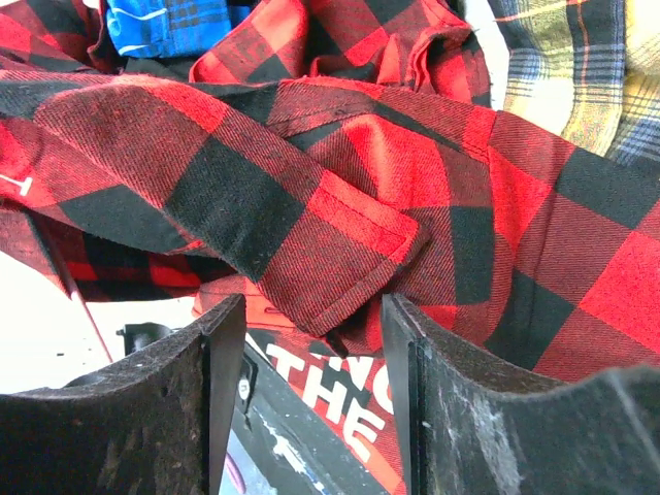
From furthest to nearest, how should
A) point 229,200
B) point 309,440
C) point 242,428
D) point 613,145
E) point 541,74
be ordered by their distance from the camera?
point 242,428 > point 309,440 > point 541,74 > point 613,145 > point 229,200

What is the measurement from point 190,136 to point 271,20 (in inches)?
8.12

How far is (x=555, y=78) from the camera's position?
218 mm

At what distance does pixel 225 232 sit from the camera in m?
0.142

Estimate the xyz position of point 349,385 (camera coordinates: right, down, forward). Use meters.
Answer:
(0.011, 0.084, 0.252)

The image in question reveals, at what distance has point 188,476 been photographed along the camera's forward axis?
0.277ft

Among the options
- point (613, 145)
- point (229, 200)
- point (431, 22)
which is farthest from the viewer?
point (431, 22)

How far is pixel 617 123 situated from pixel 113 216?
0.776 ft

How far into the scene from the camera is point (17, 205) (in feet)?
0.600

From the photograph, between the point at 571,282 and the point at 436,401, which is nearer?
the point at 436,401

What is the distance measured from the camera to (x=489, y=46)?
0.273 m

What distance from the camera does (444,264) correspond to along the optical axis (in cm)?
14.8

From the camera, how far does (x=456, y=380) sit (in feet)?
0.226

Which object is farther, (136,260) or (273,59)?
(273,59)

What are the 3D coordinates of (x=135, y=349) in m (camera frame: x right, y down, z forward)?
(-0.247, 0.125, 0.507)

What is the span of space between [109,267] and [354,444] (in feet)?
0.616

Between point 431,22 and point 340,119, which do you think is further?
point 431,22

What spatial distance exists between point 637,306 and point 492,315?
0.175 feet

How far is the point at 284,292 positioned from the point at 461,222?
0.070m

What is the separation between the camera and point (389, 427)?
0.775 ft

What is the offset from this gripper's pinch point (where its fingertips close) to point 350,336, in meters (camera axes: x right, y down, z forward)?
(0.014, 0.016, 0.009)

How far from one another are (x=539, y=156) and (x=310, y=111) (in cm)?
9.5

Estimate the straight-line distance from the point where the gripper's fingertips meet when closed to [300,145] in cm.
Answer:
5.9

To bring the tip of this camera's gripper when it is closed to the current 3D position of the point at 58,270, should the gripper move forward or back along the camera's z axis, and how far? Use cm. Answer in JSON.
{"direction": "forward", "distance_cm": 4.5}

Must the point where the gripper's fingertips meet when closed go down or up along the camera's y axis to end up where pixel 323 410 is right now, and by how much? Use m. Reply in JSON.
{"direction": "down", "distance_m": 0.092}

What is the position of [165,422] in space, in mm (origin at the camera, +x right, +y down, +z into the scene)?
(-30, 31, 73)

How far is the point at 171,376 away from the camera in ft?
0.255
